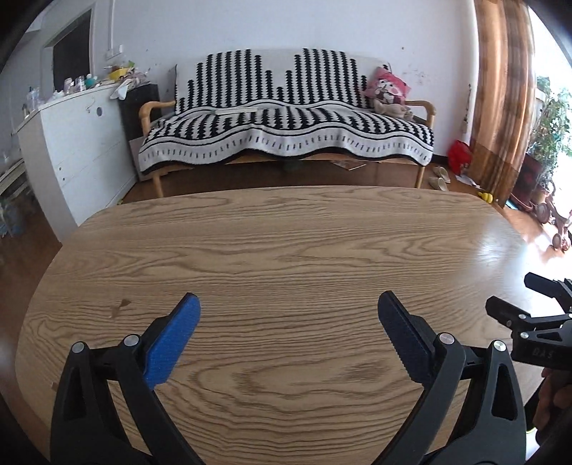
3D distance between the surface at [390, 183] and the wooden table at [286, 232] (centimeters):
140.4
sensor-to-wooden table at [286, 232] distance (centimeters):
35.5
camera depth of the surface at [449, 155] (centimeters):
180.4
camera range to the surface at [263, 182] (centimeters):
142.6
